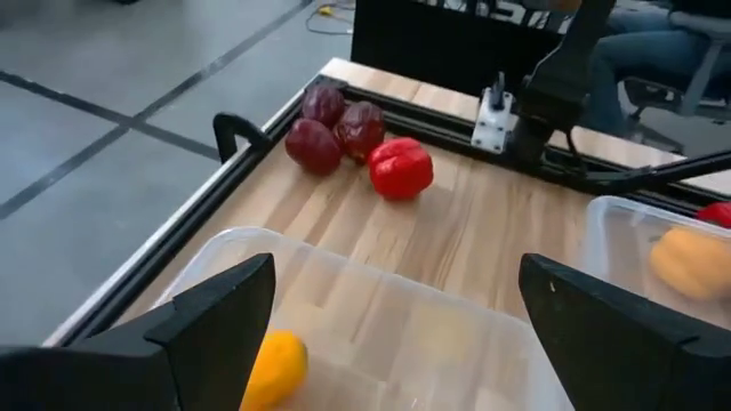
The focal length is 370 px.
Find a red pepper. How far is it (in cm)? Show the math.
Pixel: (399, 169)
Endpoints: (375, 190), (423, 148)
Size in pixels = sqrt((423 - 375)^2 + (190 - 148)^2) = 64 px
True size ≈ 8.5 cm
Distance from the camera = focal length * true size / size in pixels = 370 * 8.5 / 64 = 49.1 cm
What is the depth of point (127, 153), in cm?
181.9
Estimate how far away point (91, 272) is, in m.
1.37
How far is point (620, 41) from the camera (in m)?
1.61
